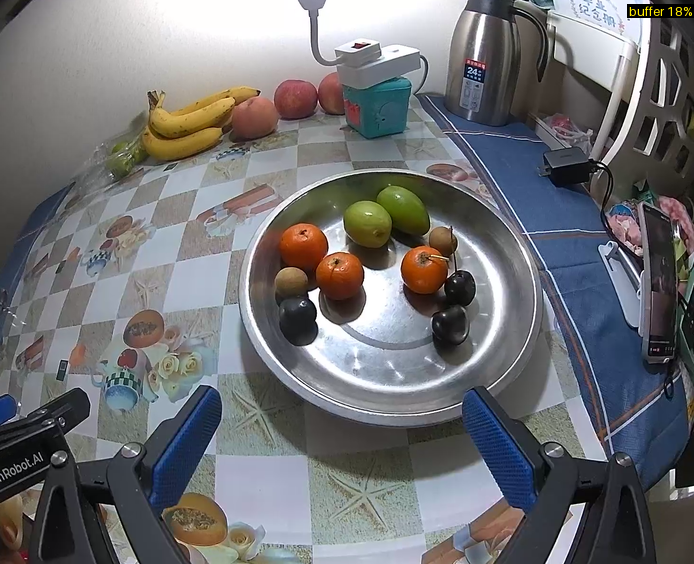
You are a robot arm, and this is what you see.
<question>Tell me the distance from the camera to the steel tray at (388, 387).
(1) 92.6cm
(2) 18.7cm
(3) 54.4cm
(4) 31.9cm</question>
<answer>2</answer>
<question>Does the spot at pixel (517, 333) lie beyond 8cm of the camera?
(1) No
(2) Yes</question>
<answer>2</answer>
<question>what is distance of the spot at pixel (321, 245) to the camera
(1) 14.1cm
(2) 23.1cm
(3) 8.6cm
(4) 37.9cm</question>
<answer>2</answer>
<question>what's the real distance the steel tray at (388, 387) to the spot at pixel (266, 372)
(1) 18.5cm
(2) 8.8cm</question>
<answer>2</answer>
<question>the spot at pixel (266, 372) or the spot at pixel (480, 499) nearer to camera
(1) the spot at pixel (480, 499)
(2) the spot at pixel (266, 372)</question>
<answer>1</answer>
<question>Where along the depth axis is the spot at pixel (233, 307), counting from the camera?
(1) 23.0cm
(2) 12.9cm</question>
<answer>1</answer>
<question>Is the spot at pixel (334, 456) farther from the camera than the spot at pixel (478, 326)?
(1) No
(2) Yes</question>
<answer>1</answer>
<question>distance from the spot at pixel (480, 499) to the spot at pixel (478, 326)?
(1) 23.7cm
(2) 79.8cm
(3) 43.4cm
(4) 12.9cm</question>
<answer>4</answer>
